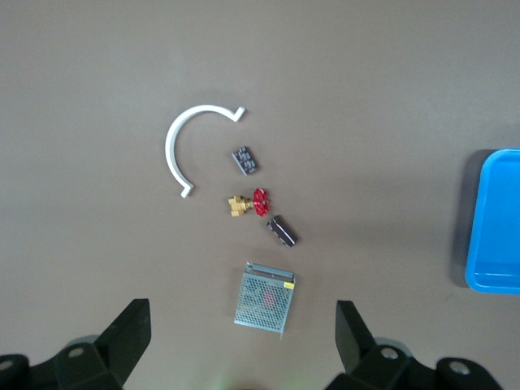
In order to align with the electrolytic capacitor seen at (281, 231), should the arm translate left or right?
right
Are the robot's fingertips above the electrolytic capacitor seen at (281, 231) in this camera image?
No.
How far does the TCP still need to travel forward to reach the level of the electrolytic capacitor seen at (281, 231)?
427 mm from the fingertips.
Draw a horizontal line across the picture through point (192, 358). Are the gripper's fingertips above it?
Yes.
